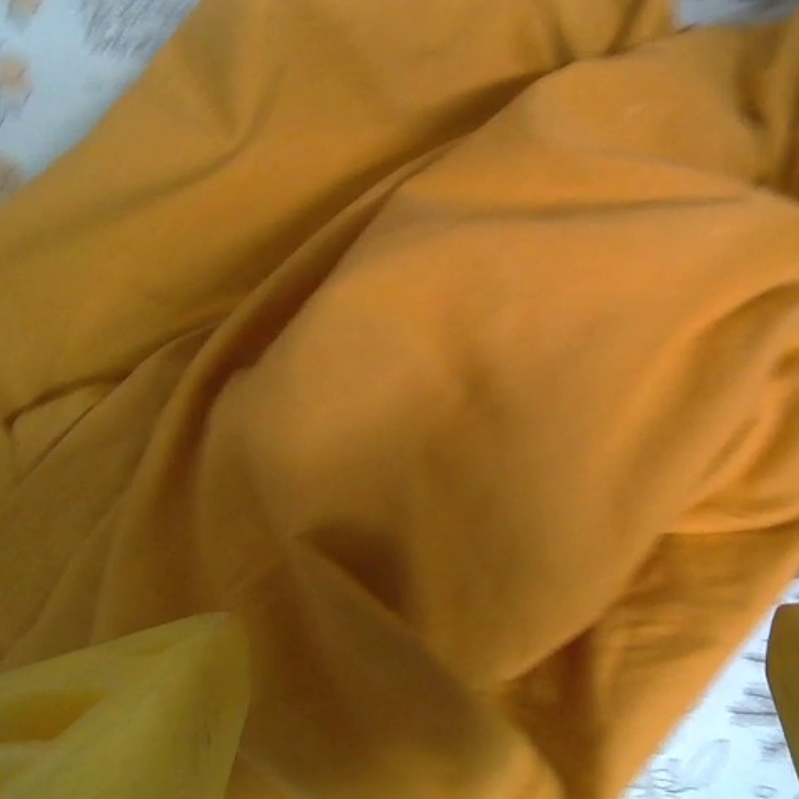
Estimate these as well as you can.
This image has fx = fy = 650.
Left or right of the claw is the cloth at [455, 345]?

left

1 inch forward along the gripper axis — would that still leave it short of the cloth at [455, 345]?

yes

